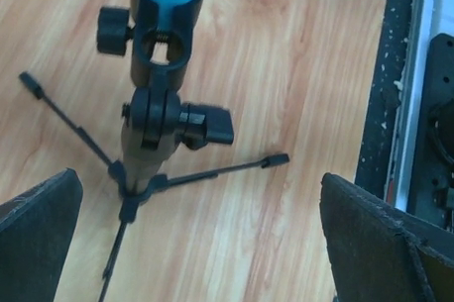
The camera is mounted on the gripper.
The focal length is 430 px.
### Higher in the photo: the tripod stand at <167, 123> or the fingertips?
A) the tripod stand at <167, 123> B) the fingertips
A

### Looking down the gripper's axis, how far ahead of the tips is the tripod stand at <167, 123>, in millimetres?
10mm

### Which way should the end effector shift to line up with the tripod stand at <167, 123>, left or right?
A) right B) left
B

